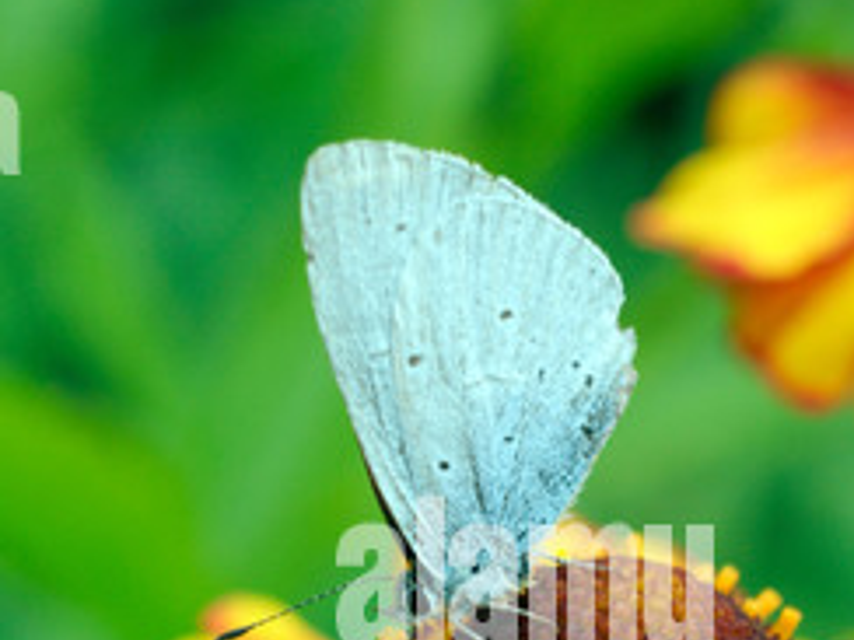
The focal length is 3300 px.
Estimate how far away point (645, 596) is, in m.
0.133
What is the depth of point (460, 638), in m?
0.131
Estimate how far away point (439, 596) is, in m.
0.129
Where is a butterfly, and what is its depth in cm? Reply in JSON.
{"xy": [463, 351], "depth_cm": 13.0}
